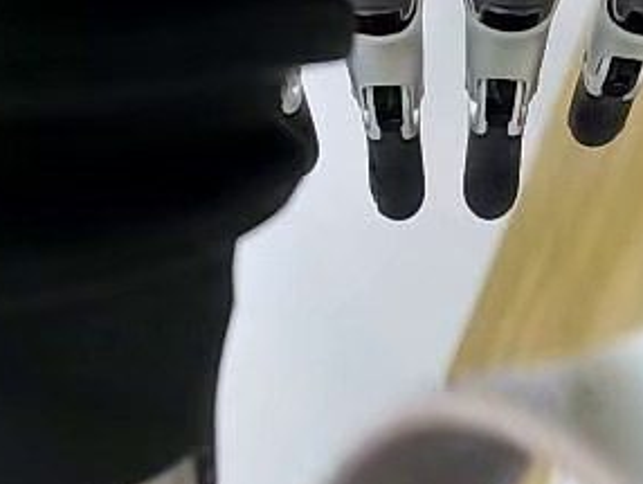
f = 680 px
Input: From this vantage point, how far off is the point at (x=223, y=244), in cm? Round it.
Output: 6
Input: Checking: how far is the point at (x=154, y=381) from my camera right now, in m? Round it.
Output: 0.06
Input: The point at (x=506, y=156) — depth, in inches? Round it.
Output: 6
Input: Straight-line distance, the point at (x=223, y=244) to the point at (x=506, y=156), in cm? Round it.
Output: 12
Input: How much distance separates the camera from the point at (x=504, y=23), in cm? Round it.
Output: 12
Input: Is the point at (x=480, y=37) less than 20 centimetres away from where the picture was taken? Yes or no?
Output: yes
